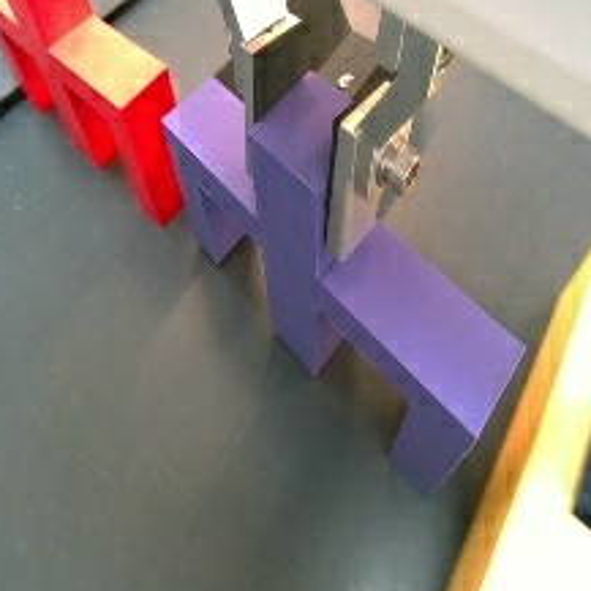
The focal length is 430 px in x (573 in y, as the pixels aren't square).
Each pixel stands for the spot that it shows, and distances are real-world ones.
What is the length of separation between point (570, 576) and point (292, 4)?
0.883 ft

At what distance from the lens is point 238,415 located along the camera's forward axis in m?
0.203

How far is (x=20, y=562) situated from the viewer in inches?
7.06

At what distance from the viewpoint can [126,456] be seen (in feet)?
0.645

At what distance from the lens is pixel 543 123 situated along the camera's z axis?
27.4 cm

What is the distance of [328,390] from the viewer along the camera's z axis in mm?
207

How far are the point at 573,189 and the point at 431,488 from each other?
0.545ft

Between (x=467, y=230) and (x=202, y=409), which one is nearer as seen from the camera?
(x=202, y=409)

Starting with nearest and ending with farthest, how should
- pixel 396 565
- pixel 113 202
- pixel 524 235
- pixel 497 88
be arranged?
pixel 396 565, pixel 524 235, pixel 113 202, pixel 497 88

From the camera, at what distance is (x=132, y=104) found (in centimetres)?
19.9

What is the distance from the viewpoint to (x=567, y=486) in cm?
13.4

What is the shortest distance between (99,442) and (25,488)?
0.035 meters

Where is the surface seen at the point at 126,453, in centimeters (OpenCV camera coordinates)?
(-7.9, 5.5, 19.7)

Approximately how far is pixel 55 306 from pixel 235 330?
0.103 m

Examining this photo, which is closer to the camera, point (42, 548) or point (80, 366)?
point (42, 548)

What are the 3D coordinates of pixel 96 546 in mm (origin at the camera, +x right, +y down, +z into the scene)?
(-85, 81, 181)

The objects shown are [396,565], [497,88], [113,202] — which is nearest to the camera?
[396,565]

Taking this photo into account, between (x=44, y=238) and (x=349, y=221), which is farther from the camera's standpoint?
(x=44, y=238)

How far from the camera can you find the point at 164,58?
318 mm

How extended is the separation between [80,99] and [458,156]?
22.9 centimetres

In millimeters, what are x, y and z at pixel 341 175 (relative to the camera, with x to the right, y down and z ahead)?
(13, -26, 125)

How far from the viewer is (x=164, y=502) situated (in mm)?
188

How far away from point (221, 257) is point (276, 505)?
0.102 m
